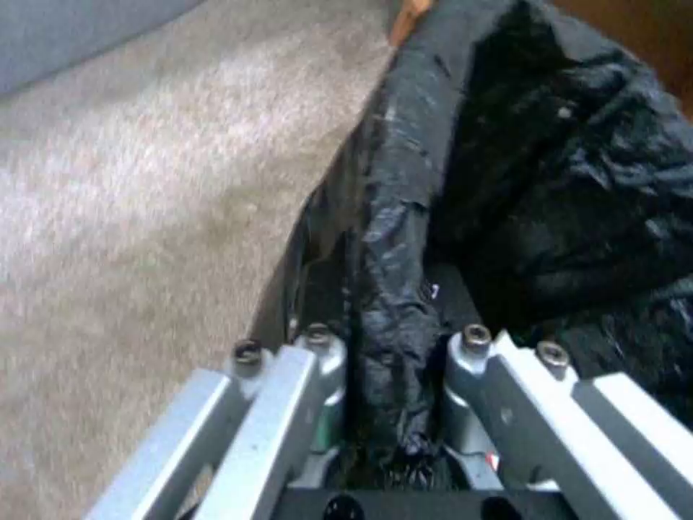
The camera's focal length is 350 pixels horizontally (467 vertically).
What's the range from the camera to the surface at (244, 127)?
Options: 115.3 centimeters | 42.6 centimeters | 25.9 centimeters | 70.1 centimeters
=> 42.6 centimeters
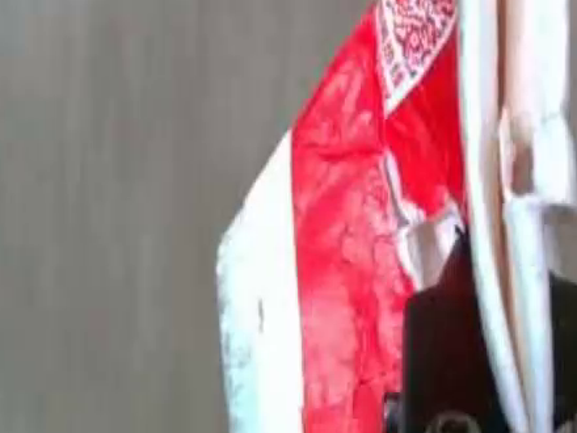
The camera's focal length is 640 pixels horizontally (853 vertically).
What's the range from the camera to the surface at (453, 417)?
Options: 2.3 centimeters | 3.6 centimeters | 9.2 centimeters | 5.8 centimeters
=> 9.2 centimeters
